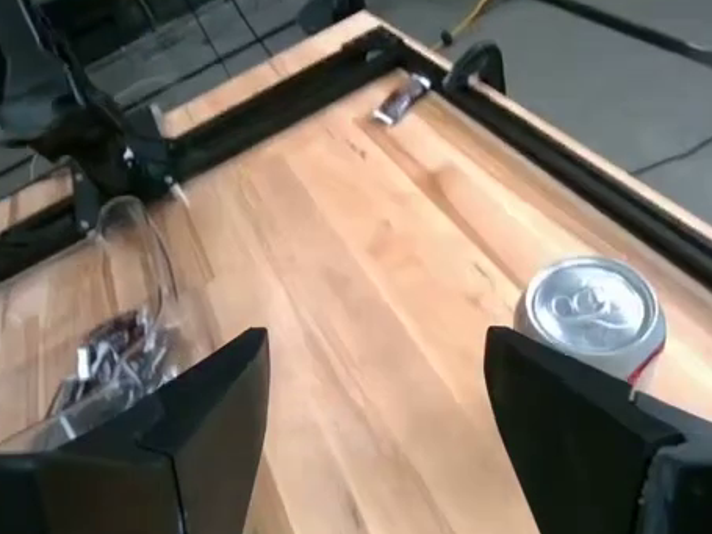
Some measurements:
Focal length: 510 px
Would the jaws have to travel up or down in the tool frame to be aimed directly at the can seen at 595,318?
It's down in the gripper's frame.

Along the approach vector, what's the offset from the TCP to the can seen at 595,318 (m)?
About 0.104 meters along the axis.

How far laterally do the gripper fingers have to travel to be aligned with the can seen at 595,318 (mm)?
Looks like 103 millimeters right.

